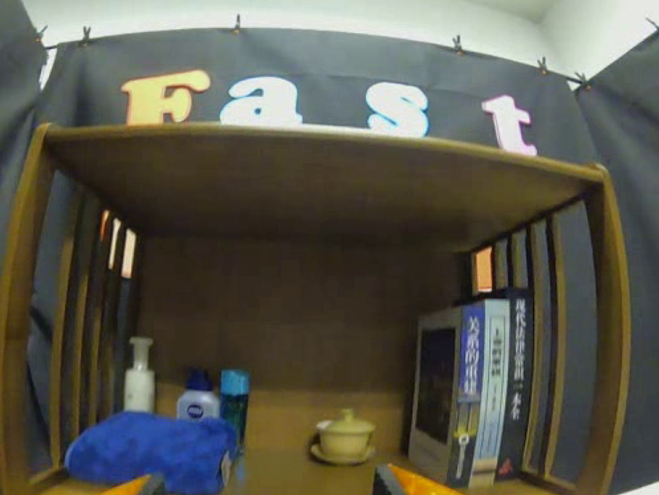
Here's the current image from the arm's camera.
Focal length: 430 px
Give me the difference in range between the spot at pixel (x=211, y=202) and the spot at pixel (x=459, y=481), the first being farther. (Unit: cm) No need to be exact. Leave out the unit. 12
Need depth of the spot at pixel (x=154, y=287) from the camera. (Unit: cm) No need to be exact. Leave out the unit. 73
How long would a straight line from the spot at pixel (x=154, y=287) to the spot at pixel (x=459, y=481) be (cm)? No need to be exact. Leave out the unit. 61
